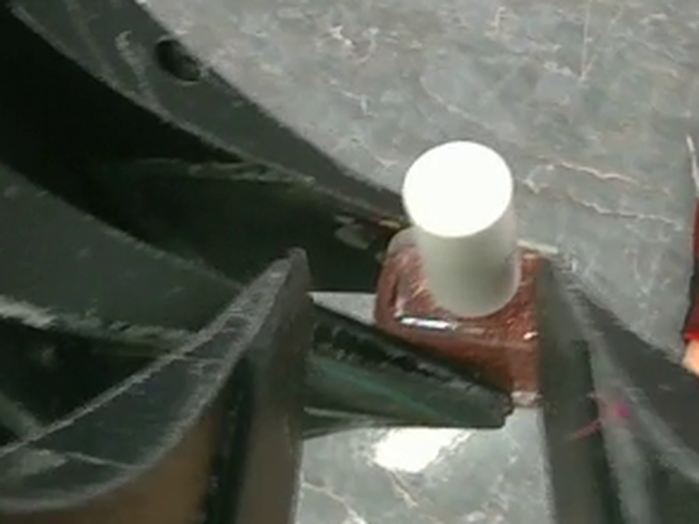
**When adding a border on one side to centre the white cap near (456, 190), which side is left without a border, right or left?**
left

**If y grows downward from the top of the photo, does the white cap near (456, 190) have a smaller y than the bottle near (456, 278)?**
yes

**In the picture, is moving to the white cap near (456, 190) from the centre a move towards or away from the right edge?**
towards

